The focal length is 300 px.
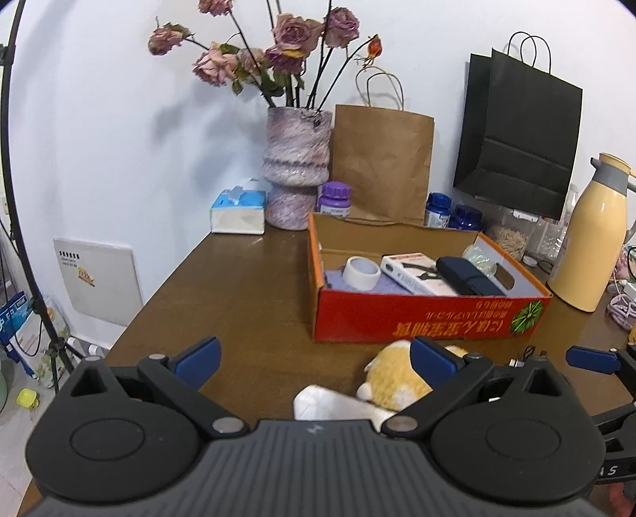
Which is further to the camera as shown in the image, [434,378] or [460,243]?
[460,243]

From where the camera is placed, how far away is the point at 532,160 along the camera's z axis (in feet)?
1.545

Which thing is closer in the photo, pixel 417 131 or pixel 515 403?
pixel 515 403

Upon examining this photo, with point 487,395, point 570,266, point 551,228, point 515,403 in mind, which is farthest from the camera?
point 551,228

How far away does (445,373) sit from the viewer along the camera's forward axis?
0.102 meters

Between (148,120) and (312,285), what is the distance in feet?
2.070

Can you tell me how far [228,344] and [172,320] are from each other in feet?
0.267

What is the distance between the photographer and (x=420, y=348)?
125 millimetres

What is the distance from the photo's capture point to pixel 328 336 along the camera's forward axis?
0.309 metres

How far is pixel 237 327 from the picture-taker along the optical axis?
0.325 metres

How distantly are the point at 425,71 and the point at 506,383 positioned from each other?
0.656 metres

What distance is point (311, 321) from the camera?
0.332 meters

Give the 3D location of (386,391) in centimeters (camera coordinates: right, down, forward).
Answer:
(5.6, 10.0, 21.7)

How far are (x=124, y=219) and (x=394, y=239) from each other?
736 mm

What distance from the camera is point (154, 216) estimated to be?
718mm

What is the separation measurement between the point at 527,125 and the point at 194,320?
2.249 feet

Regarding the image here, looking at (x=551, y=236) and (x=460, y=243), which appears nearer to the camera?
(x=460, y=243)

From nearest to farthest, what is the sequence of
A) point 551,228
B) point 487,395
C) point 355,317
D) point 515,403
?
point 515,403
point 487,395
point 355,317
point 551,228

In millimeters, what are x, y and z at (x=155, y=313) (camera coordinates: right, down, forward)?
(-197, 59, 322)

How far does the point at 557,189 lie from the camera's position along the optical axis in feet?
1.579

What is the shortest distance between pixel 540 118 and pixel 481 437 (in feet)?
2.196

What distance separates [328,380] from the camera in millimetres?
271

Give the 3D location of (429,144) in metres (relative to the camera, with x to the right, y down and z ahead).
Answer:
(0.230, -0.247, 0.538)
